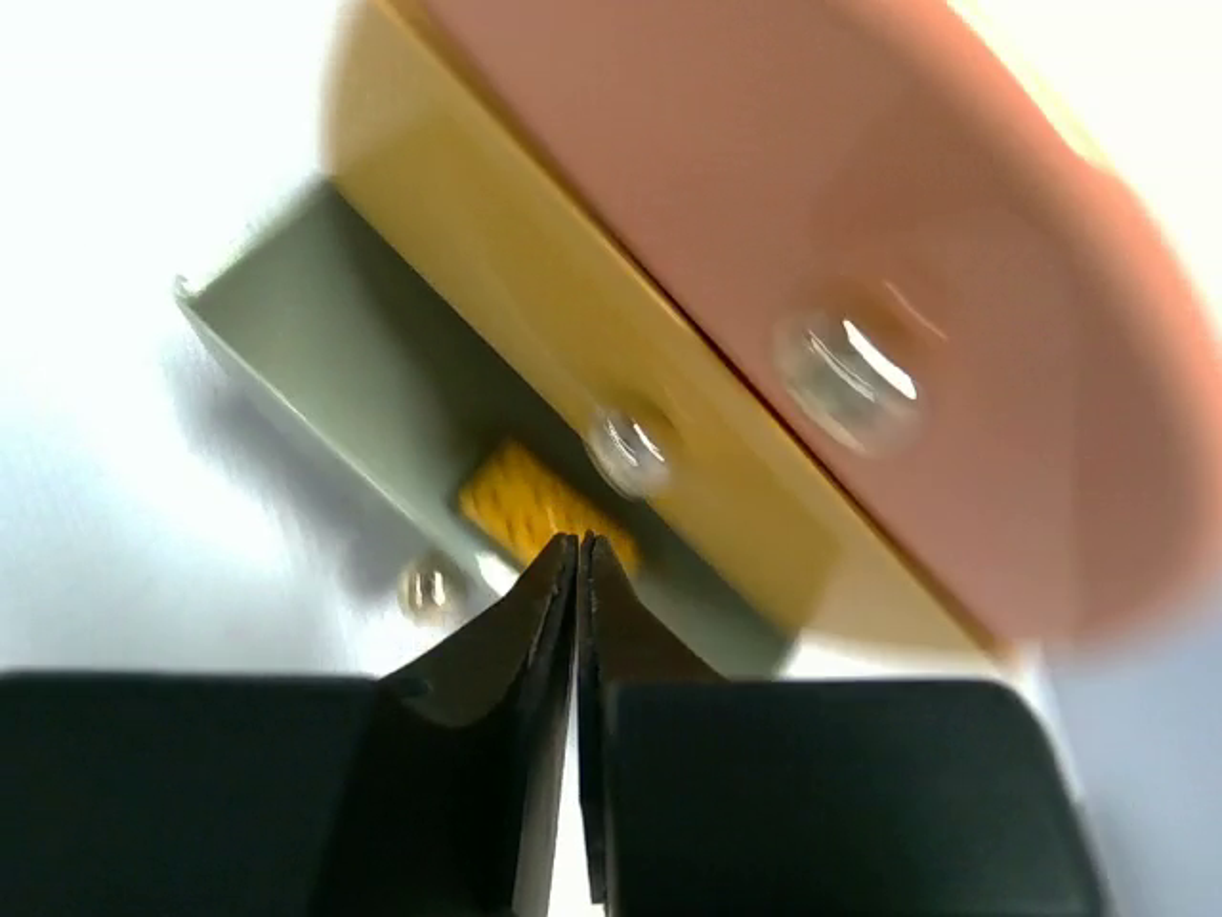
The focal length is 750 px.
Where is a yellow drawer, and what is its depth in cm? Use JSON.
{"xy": [422, 157], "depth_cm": 16.8}
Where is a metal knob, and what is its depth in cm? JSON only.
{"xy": [625, 447], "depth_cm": 18.8}
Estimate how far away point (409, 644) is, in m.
0.30
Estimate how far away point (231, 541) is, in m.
0.27
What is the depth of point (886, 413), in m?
0.14
